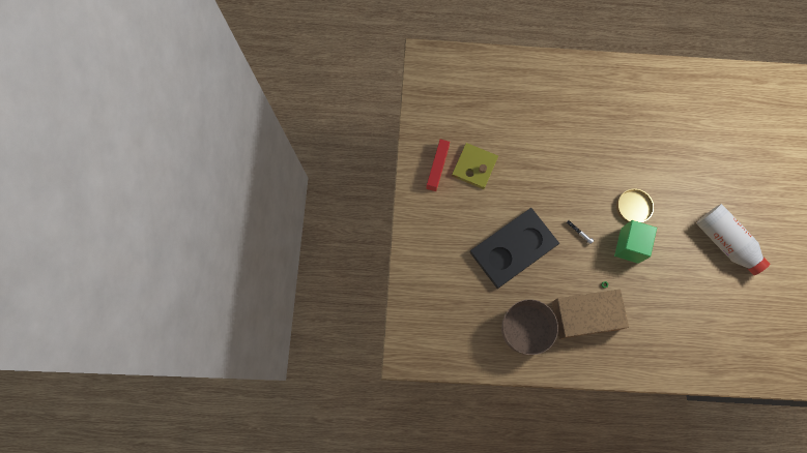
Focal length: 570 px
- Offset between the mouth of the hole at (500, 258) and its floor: 1 cm
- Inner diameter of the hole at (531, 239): 4 cm
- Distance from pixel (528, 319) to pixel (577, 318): 8 cm
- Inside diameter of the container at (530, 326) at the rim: 8 cm
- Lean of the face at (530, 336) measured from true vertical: 90 deg
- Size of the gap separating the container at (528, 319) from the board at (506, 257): 4 cm
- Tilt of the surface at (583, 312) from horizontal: 0 deg
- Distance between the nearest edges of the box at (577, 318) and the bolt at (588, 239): 8 cm
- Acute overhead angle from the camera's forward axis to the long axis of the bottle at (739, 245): 34 deg
